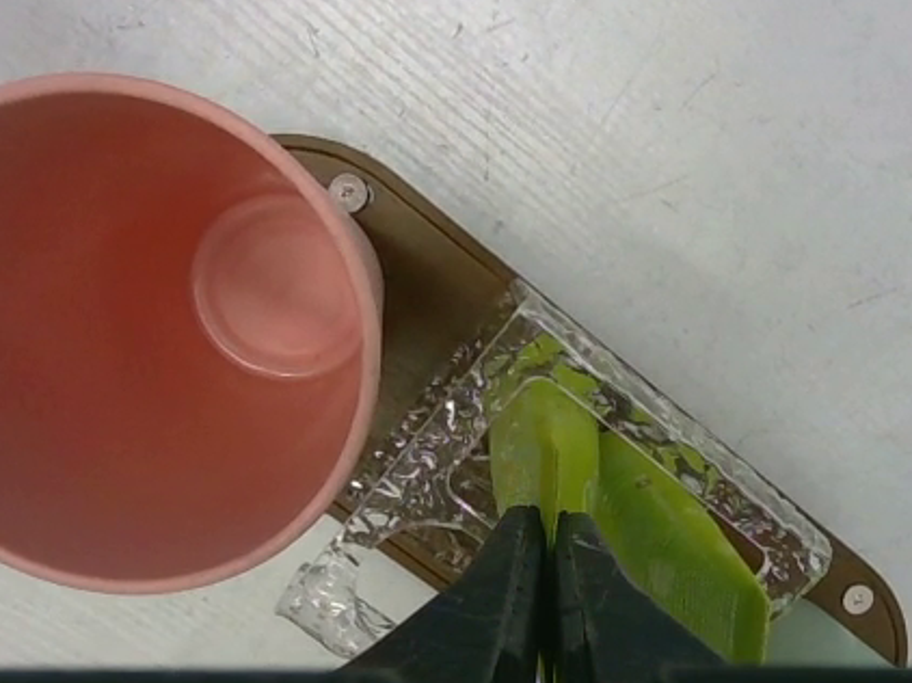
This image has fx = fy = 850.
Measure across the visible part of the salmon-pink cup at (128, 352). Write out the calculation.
Real span ≈ 8.6 cm
Opposite edges: (128, 78), (128, 591)
Span in pixels = 591 - 78 = 513 px
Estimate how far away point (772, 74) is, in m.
0.286
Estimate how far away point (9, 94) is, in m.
0.129
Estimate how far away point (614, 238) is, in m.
0.294
